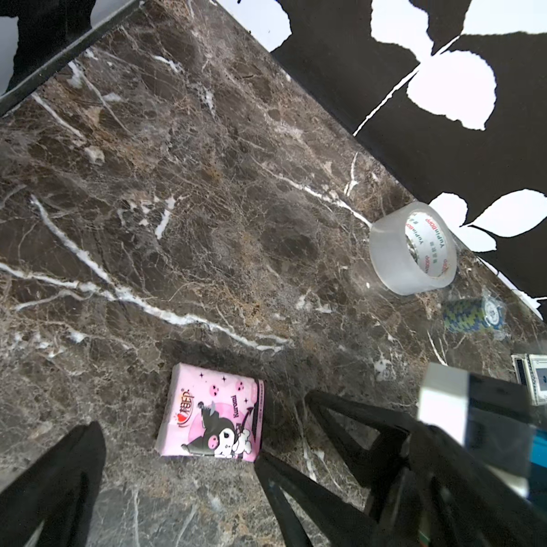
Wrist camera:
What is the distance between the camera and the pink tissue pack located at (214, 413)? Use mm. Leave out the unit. 212
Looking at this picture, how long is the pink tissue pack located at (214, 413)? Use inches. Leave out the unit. 2.8
